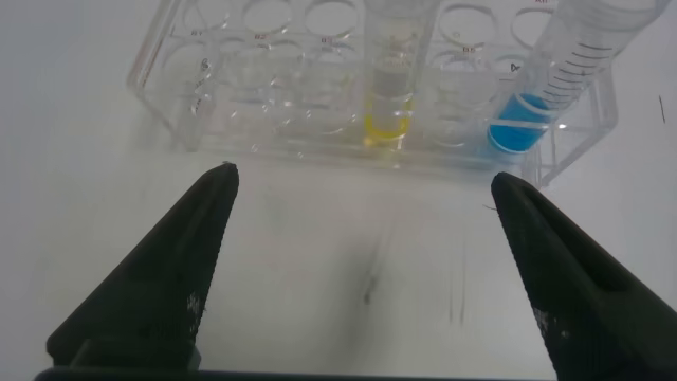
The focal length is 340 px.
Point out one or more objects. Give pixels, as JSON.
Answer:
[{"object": "clear rack", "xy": [264, 73]}]

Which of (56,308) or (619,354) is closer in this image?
(619,354)

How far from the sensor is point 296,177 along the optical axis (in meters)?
0.23

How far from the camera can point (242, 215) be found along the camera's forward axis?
0.23 m

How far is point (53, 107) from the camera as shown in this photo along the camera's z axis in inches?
10.76

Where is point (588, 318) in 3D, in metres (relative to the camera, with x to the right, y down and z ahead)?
(0.054, 0.027, 0.073)

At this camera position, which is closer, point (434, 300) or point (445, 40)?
point (434, 300)

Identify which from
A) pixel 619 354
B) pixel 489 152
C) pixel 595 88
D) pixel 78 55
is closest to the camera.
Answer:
pixel 619 354

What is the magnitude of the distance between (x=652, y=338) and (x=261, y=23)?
0.31 m

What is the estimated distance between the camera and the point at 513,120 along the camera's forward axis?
18.2 cm

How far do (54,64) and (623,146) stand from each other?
17.42 inches

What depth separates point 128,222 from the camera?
0.23 meters

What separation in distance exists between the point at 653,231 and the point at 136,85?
372mm

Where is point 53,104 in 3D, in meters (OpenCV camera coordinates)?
(-0.228, -0.073, 0.275)

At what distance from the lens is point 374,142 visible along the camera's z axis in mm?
222

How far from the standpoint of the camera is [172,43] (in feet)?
0.95

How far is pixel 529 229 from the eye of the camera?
0.316ft

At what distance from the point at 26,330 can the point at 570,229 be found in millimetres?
288
